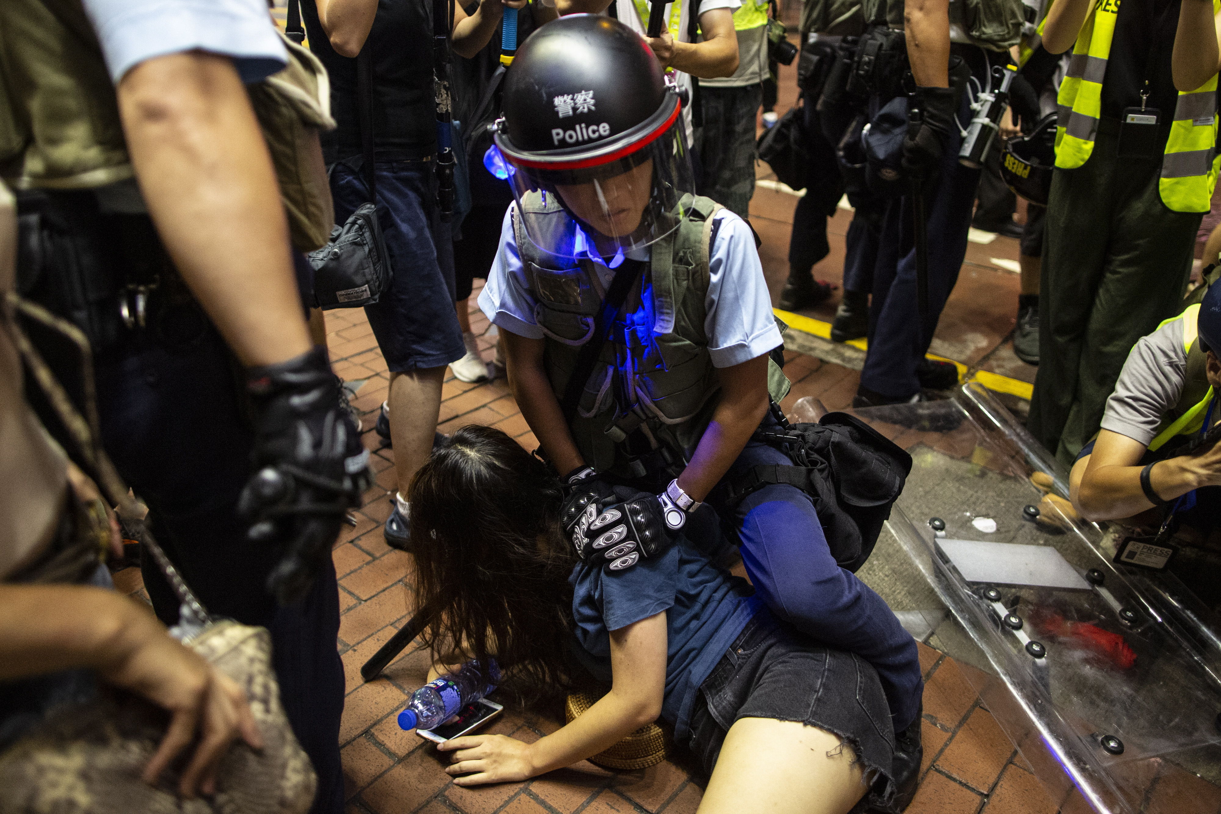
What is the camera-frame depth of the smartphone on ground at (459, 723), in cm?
229.1
